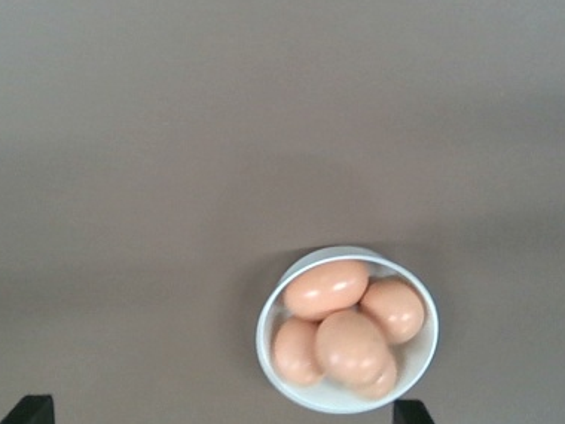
Which side of the bowl located at (327, 396) are the gripper jaws on in the image, right or left?
A: left B: right
A: left
Keeping the gripper still, would the egg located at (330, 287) need to go left to be in line with it?
A: Yes B: No
A: Yes
Which direction in the image, down or up, should the bowl located at (327, 396) be moved toward the egg?
A: up B: down
A: up
